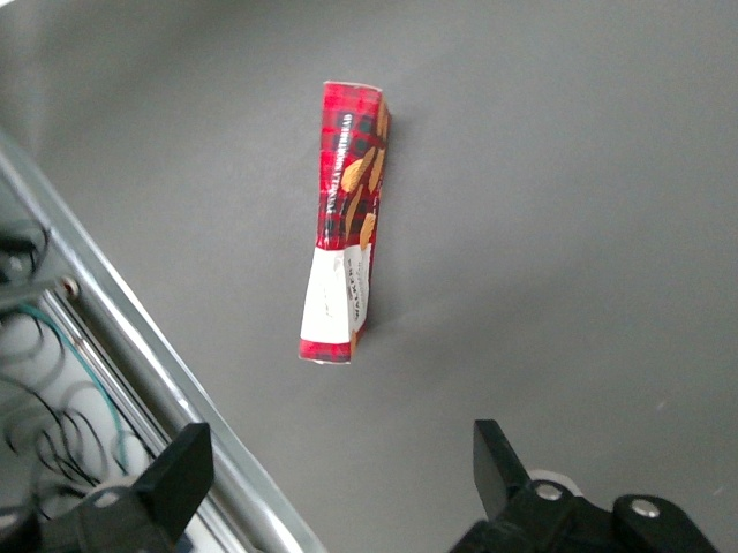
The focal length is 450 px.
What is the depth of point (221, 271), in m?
0.451
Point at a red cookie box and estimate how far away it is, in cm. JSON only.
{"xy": [346, 220], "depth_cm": 34.8}
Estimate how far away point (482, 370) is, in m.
0.452
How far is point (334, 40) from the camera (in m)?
0.410
